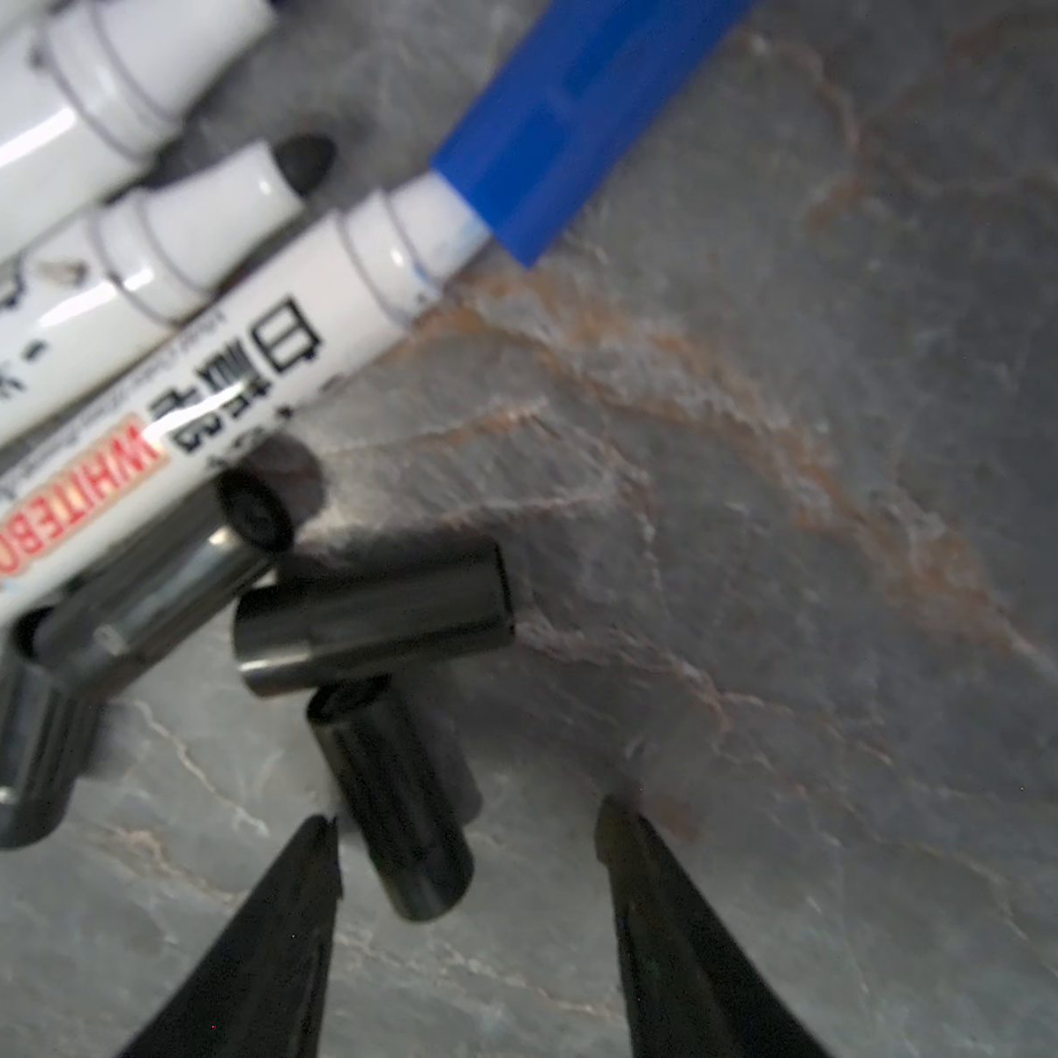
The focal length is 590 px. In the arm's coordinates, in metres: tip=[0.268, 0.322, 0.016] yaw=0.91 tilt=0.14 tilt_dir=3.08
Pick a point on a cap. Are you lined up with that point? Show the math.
Cap: at (607, 56)
Going straight down, the gripper lands at: (466, 848)
Offset right in the image ~ 0.013 m
Offset up in the image ~ 0.097 m
Image right, in the arm's axes = (cos(yaw), sin(yaw)) = (cos(0.91), sin(0.91)) = (0.614, 0.790)
Image up, in the arm's axes = (-sin(yaw), cos(yaw)) = (-0.790, 0.614)
Move = offset right * image right + offset up * image up = 0.013 * (0.614, 0.790) + 0.097 * (-0.790, 0.614) = (-0.069, 0.070) m
New position = tip + move = (0.268, 0.322) + (-0.069, 0.070) = (0.199, 0.392) m
Distance to move = sqrt((-0.069)**2 + 0.070**2) = 0.098 m
Lined up (within 0.02 m)? 0.098 >= 0.02, so no
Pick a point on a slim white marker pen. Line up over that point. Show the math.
Slim white marker pen: at (54, 122)
Going straight down, the gripper lands at: (466, 848)
Offset right in the image ~ -0.039 m
Offset up in the image ~ 0.093 m
Image right, in the arm's axes = (cos(yaw), sin(yaw)) = (cos(0.91), sin(0.91)) = (0.614, 0.790)
Image up, in the arm's axes = (-sin(yaw), cos(yaw)) = (-0.790, 0.614)
Move = offset right * image right + offset up * image up = -0.039 * (0.614, 0.790) + 0.093 * (-0.790, 0.614) = (-0.097, 0.026) m
New position = tip + move = (0.268, 0.322) + (-0.097, 0.026) = (0.171, 0.348) m
Distance to move = sqrt((-0.097)**2 + 0.026**2) = 0.100 m
Lined up to begin with (within 0.02 m)? 0.100 >= 0.02, so no
